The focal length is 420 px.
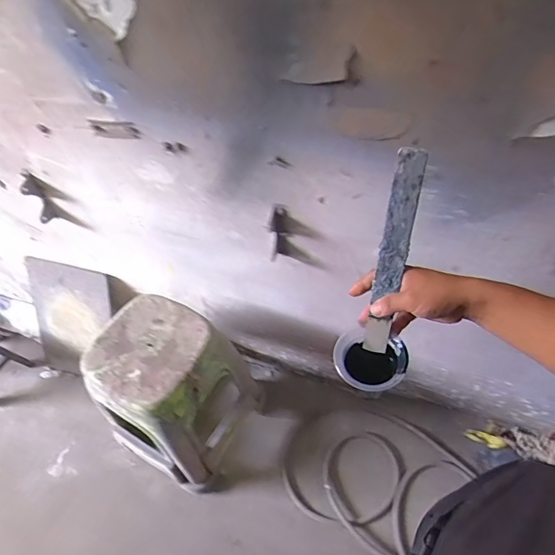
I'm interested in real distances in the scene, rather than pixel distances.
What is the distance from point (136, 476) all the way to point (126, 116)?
1.121 meters

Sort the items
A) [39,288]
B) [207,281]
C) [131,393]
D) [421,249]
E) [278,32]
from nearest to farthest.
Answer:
[278,32], [421,249], [131,393], [207,281], [39,288]

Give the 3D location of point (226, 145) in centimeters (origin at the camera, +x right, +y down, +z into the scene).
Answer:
(-10.1, -26.2, 82.5)

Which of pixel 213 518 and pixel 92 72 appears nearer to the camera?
pixel 92 72

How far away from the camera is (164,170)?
92.7 centimetres

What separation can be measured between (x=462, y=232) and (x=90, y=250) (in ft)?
3.495

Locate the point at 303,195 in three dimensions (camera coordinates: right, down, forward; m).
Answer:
(0.055, -0.173, 0.876)

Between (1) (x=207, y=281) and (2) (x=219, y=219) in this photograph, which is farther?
(1) (x=207, y=281)

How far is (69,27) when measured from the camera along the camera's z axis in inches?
28.17

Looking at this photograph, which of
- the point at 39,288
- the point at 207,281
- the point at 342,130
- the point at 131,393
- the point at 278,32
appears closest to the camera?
the point at 278,32

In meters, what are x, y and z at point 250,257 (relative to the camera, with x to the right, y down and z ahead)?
(-0.070, -0.054, 1.094)

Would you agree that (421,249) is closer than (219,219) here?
Yes

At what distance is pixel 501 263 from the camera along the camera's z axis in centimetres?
87.6

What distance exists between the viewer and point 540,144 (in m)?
0.656

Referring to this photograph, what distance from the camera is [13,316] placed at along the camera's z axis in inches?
71.77

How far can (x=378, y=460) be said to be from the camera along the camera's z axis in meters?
1.375

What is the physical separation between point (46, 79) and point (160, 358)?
657mm

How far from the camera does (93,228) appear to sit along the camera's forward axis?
1.204 m

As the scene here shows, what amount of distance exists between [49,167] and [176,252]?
376 mm

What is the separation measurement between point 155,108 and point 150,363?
23.54 inches

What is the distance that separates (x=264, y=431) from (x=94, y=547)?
1.998 ft

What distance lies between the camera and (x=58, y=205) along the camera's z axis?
1153 millimetres

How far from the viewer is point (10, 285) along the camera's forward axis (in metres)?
1.748
